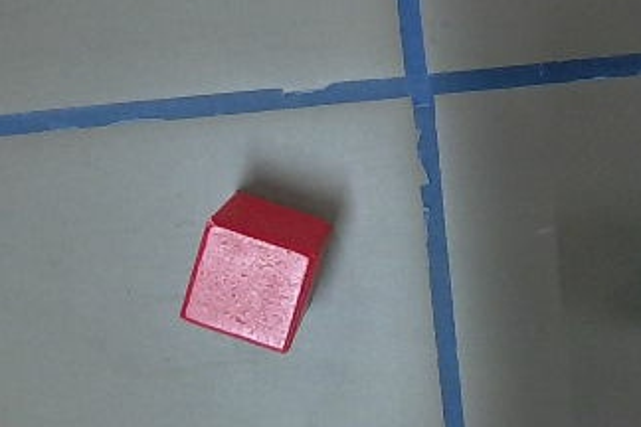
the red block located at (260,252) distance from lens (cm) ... 38
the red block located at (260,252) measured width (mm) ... 49
